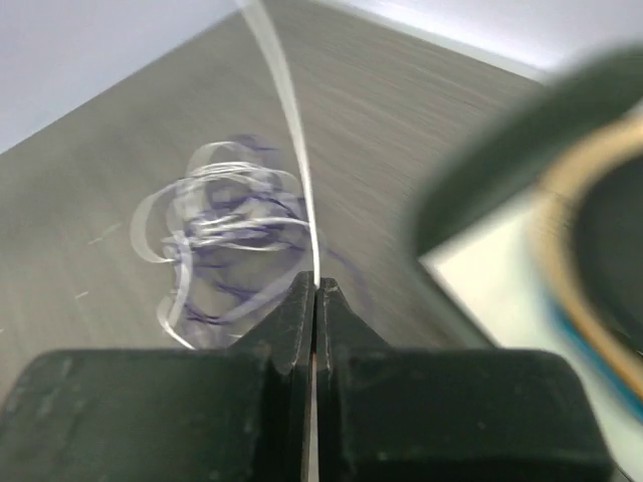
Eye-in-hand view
Comparing how far the surface at (482, 279) and the surface at (300, 431) are from the camera, the farther is the surface at (482, 279).
The surface at (189, 38) lies at roughly 0.548 m from the camera.
Between the surface at (530, 142) and the surface at (300, 431), the distance is 0.271 m.
Measured from the camera, the closer of the surface at (530, 142) and the surface at (494, 250) is the surface at (494, 250).
In camera coordinates, the surface at (421, 261) has a depth of 0.217 m.
The distance separating the surface at (189, 38) and the surface at (532, 321) is roughly 0.560 m.
The range from the camera to the surface at (532, 321) is 0.200 m.
